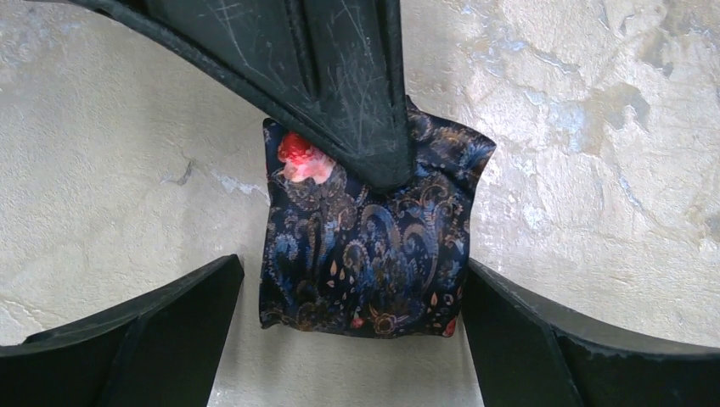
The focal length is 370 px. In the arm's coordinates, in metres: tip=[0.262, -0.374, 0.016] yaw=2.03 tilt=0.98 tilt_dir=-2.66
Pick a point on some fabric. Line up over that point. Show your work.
Fabric: at (366, 254)
Spot straight below the gripper: (346, 265)
Gap right in the picture ~ 0.008 m
Gap up in the picture ~ 0.004 m
Picture right, in the arm's axes = (cos(yaw), sin(yaw)) = (cos(2.03), sin(2.03)) = (-0.443, 0.896)
Picture up, in the arm's axes = (-sin(yaw), cos(yaw)) = (-0.896, -0.443)
Move = gap right * picture right + gap up * picture up = 0.008 * (-0.443, 0.896) + 0.004 * (-0.896, -0.443) = (-0.007, 0.005) m
Target = tip + move = (0.262, -0.374) + (-0.007, 0.005) = (0.255, -0.369) m
Length of the move = sqrt((-0.007)**2 + 0.005**2) = 0.009 m
Lined up before the move (within 0.02 m)? 0.009 < 0.02, so yes
